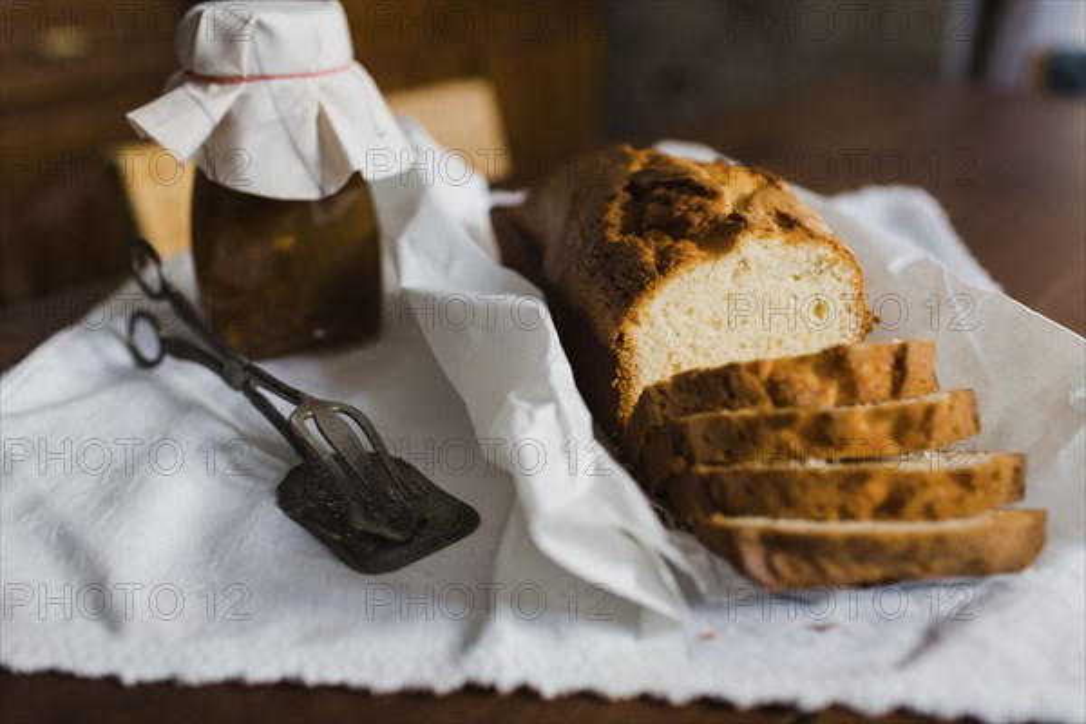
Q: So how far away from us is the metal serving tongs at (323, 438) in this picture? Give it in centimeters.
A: The metal serving tongs at (323, 438) sits about 58.7 cm away.
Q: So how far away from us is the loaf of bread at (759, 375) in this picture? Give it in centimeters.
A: The loaf of bread at (759, 375) sits about 52.6 cm away.
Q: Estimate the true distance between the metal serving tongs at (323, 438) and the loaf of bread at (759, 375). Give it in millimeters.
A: Around 175 mm, point to point.
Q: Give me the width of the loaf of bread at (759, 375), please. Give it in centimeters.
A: 10.9 cm or so.
